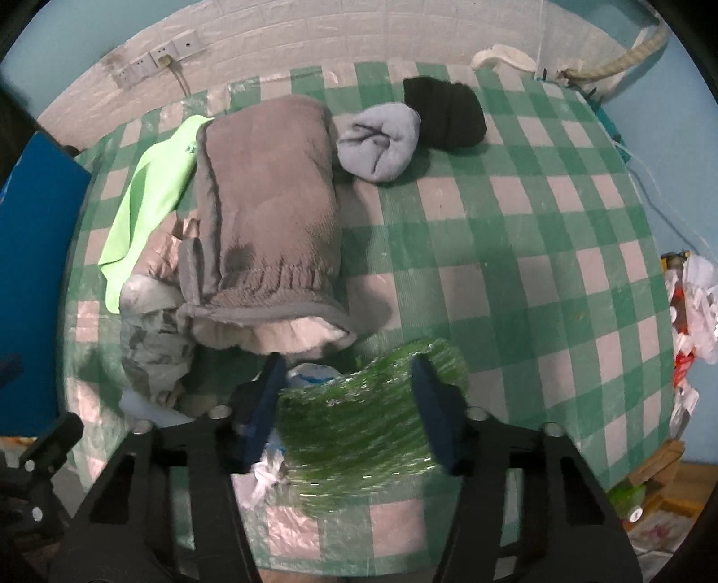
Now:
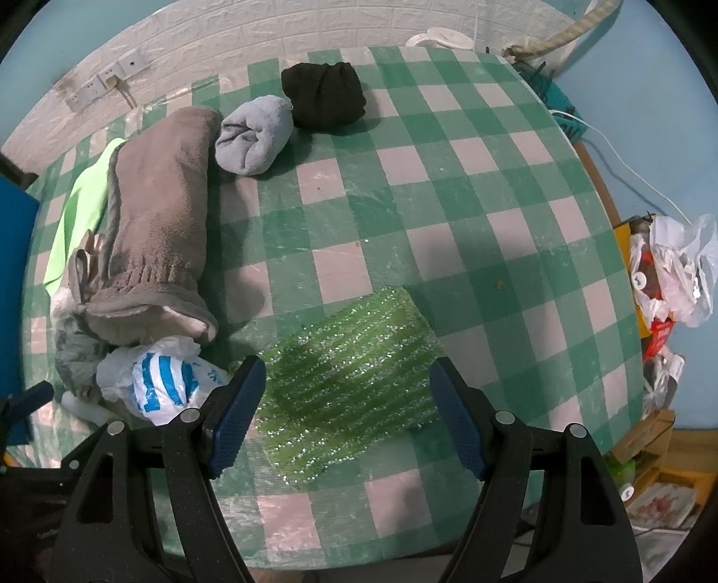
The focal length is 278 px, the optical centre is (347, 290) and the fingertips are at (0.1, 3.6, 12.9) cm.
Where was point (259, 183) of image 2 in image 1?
[380, 190]
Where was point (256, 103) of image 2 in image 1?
[390, 110]
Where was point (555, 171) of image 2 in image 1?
[625, 215]
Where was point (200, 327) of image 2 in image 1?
[336, 336]
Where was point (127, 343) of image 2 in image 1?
[226, 346]
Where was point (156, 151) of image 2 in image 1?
[265, 137]
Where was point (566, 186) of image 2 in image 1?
[632, 230]
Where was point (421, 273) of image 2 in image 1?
[527, 300]
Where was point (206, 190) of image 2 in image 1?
[333, 190]
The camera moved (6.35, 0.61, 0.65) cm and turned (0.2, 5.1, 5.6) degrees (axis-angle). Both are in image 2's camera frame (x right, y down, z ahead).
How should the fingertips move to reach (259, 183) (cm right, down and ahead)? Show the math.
In image 1: (380, 190)
Lens distortion: too large to triangulate
Estimated depth ≈ 18.4 cm
Right of the camera ≈ -6.4 cm
Down from the camera ≈ -7.8 cm
From the fingertips = (right, down, depth) − fingertips = (-6.4, -7.8, 18.4) − (0.1, 3.6, 12.9) = (-6.5, -11.4, 5.5) cm
Between the fingers? no
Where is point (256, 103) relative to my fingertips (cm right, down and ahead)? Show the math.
In image 1: (390, 110)
Lens distortion: too large to triangulate
Estimated depth ≈ 14.8 cm
Right of the camera ≈ -6.1 cm
Down from the camera ≈ -12.6 cm
From the fingertips = (right, down, depth) − fingertips = (-6.1, -12.6, 14.8) − (0.1, 3.6, 12.9) = (-6.2, -16.2, 1.9) cm
Between the fingers? no
